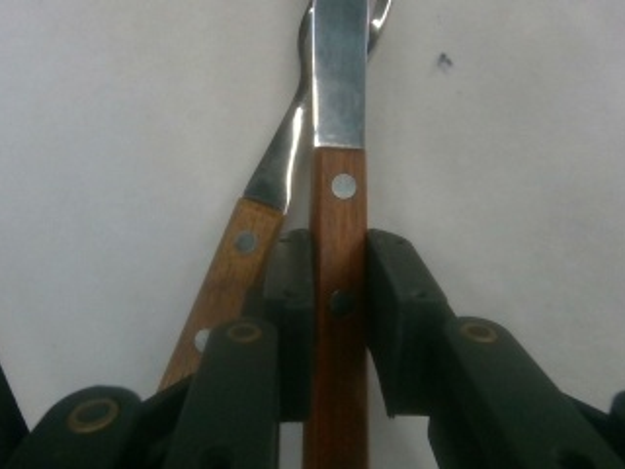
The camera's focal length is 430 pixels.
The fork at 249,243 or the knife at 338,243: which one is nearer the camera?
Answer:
The knife
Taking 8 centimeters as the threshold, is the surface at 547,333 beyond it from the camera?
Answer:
Yes
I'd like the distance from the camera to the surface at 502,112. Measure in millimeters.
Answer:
128 millimeters
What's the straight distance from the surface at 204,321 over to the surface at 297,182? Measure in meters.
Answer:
0.045 meters
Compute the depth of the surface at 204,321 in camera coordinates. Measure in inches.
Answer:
4.2 inches
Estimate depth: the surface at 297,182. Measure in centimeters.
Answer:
11.9 centimeters
